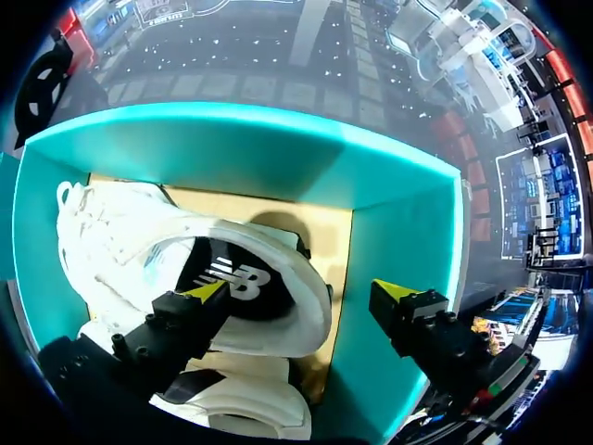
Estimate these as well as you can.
How far does the box wall at [398, 241] lie from the point of view of this shot? Reply in plain English.
It's 13.1 cm away.
Is the point at [328, 171] less than 23 cm out from the lens? Reply YES or NO.
YES
Say whether the point at [195, 97] is located less than 10 cm from the camera that shot this. Reply YES or NO.
NO
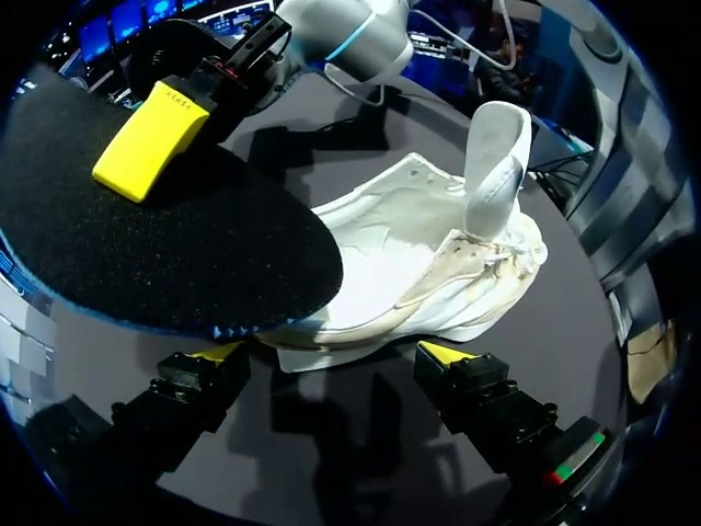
How far does the point at [310, 334] lie from the point of view of this shot? Reply in plain English.
It's 11.0 cm away.
Is the insole at [164, 241] less than 3 cm out from the lens? Reply YES or NO.
NO
Say whether the point at [416, 238] is located less than 10 cm from the camera that shot this. Reply YES or NO.
NO
